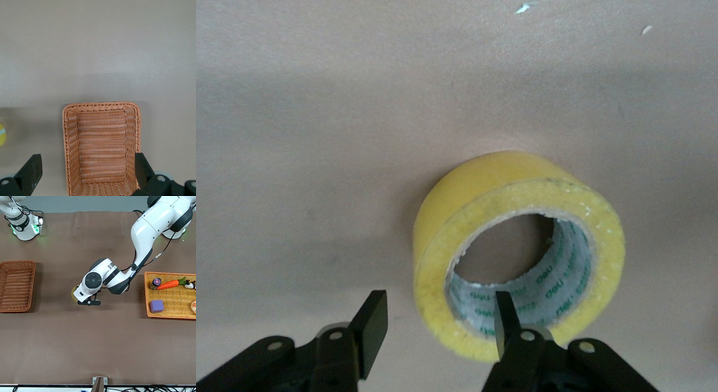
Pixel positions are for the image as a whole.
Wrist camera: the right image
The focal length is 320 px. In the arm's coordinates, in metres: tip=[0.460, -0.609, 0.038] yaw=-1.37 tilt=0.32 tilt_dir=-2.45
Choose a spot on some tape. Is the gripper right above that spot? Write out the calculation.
Tape: at (518, 253)
Going straight down, the gripper lands at: (439, 319)
Error right in the picture ≈ 0.057 m
Error up in the picture ≈ 0.008 m
Picture right, in the arm's axes = (cos(yaw), sin(yaw)) = (cos(-1.37), sin(-1.37)) = (0.199, -0.980)
Picture up, in the arm's axes = (-sin(yaw), cos(yaw)) = (0.980, 0.199)
Move = error right × picture right + error up × picture up = 0.057 × (0.199, -0.980) + 0.008 × (0.980, 0.199) = (0.019, -0.054) m
Target = tip + move = (0.460, -0.609) + (0.019, -0.054) = (0.479, -0.663) m
Length of the move = √(0.019² + (-0.054)²) = 0.057 m
Lined up (within 0.02 m)? 0.057 ≥ 0.02, so no
